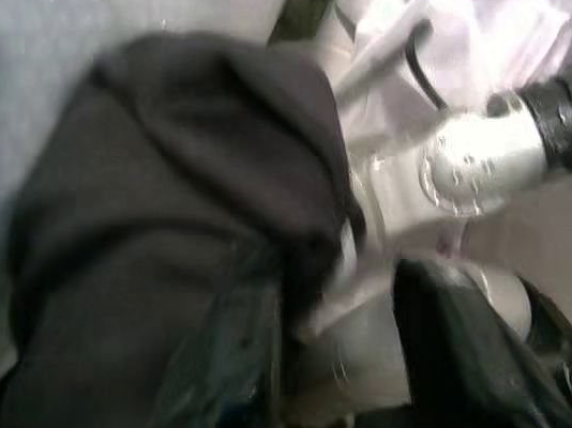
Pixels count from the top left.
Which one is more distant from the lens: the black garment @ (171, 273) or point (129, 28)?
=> point (129, 28)
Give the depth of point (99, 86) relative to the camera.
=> 15.9 cm
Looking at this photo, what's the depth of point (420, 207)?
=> 19.8 cm
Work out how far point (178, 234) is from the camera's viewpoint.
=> 13.8 cm
